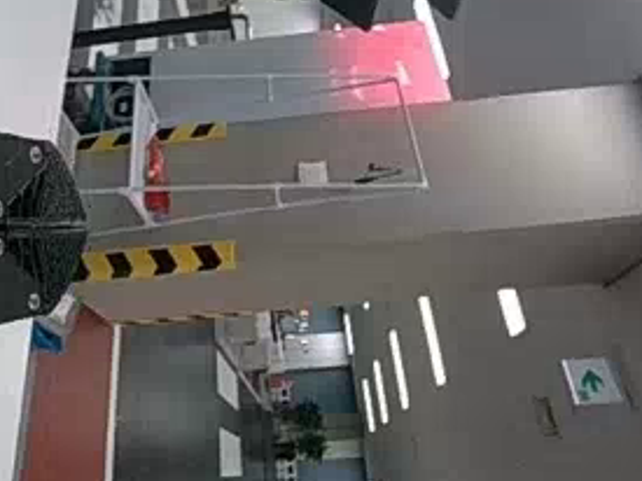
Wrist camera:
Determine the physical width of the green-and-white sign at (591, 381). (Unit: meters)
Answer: ~0.251 m.
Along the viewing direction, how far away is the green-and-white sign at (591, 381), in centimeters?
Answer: ~259.4 cm.
